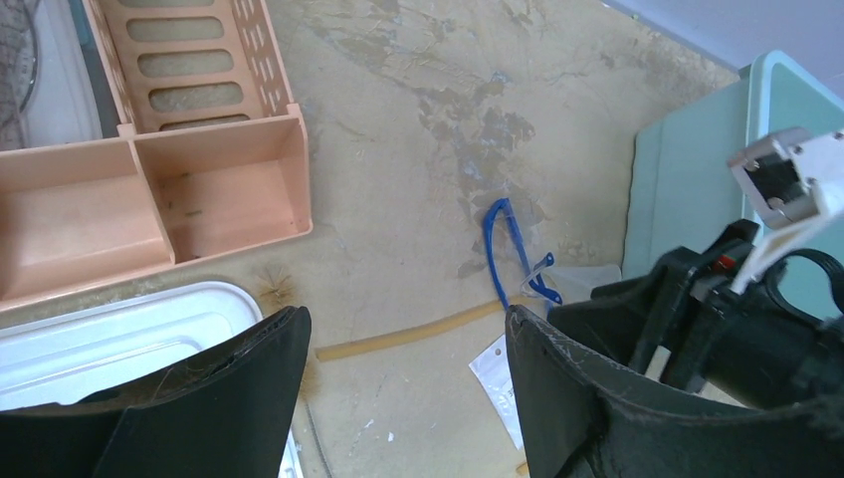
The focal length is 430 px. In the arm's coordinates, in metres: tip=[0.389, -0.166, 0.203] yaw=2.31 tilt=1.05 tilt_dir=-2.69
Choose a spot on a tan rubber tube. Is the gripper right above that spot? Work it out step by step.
Tan rubber tube: pixel (414, 334)
Spot straight below the gripper: (303, 310)
Offset right in the image: about 0.089 m
Offset up in the image: about -0.019 m
Image right, in the arm's axes = (cos(yaw), sin(yaw)) = (cos(2.31), sin(2.31)) = (-0.674, 0.739)
Image up, in the arm's axes = (-sin(yaw), cos(yaw)) = (-0.739, -0.674)
Move = offset right * image right + offset up * image up = 0.089 * (-0.674, 0.739) + (-0.019) * (-0.739, -0.674) = (-0.046, 0.079) m
Goal = tip + move = (0.389, -0.166) + (-0.046, 0.079) = (0.343, -0.087) m
Distance to move = sqrt((-0.046)^2 + 0.079^2) = 0.091 m
Lined up (within 0.02 m)? 0.091 >= 0.02, so no
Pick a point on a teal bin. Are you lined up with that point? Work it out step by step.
Teal bin: pixel (687, 199)
Spot straight below the gripper: (303, 310)
Offset right in the image: about 0.329 m
Offset up in the image: about 0.103 m
Image right, in the arm's axes = (cos(yaw), sin(yaw)) = (cos(2.31), sin(2.31)) = (-0.674, 0.739)
Image up, in the arm's axes = (-sin(yaw), cos(yaw)) = (-0.739, -0.674)
Move = offset right * image right + offset up * image up = 0.329 * (-0.674, 0.739) + 0.103 * (-0.739, -0.674) = (-0.298, 0.174) m
Goal = tip + move = (0.389, -0.166) + (-0.298, 0.174) = (0.091, 0.008) m
Distance to move = sqrt((-0.298)^2 + 0.174^2) = 0.345 m
Lined up (within 0.02 m)? 0.345 >= 0.02, so no
